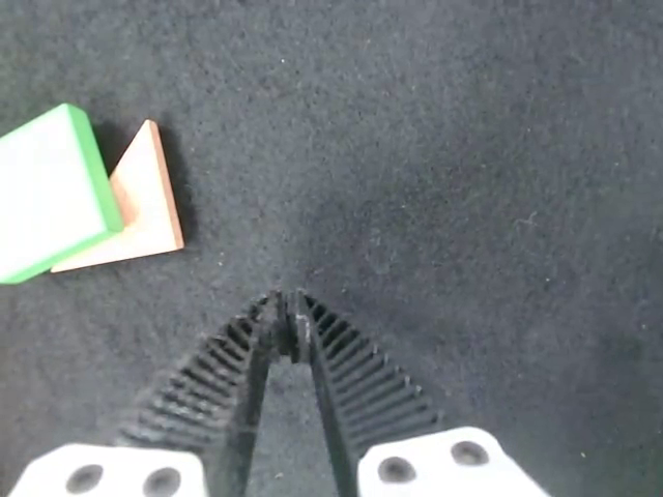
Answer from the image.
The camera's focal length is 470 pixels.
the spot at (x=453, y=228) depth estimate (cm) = 13.0
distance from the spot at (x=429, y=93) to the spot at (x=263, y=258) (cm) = 6.4
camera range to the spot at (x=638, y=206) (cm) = 12.9
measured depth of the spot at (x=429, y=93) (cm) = 12.7
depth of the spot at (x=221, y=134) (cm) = 12.8
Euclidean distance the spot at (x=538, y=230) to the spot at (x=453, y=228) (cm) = 2.3
